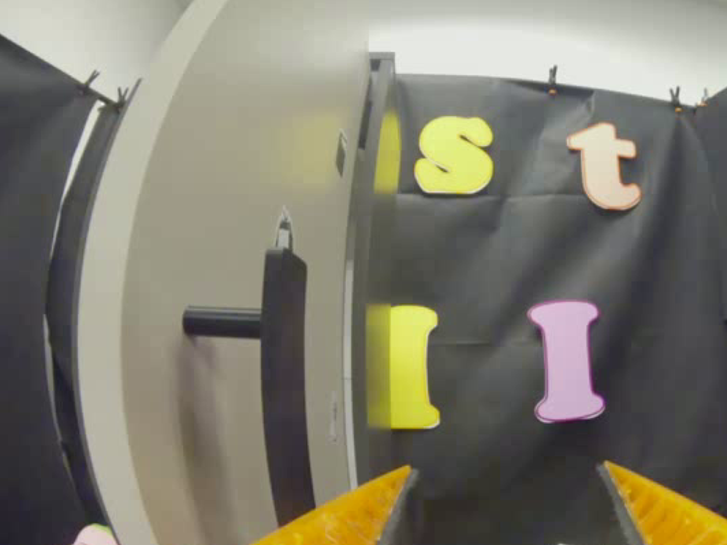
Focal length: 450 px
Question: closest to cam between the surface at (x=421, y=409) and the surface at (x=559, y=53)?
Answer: the surface at (x=421, y=409)

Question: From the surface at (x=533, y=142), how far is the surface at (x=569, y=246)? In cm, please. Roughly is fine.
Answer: ~31 centimetres

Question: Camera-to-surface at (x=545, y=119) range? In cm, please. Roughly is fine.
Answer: ~95 centimetres

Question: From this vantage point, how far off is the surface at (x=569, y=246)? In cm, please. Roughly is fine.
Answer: ~84 centimetres

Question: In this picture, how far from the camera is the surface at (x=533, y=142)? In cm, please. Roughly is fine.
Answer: ~94 centimetres

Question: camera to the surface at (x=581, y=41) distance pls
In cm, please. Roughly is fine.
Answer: ~100 centimetres

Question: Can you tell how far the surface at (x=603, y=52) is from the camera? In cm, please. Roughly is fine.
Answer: ~97 centimetres

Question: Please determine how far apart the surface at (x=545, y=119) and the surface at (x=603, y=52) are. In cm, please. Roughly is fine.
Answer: ~37 centimetres

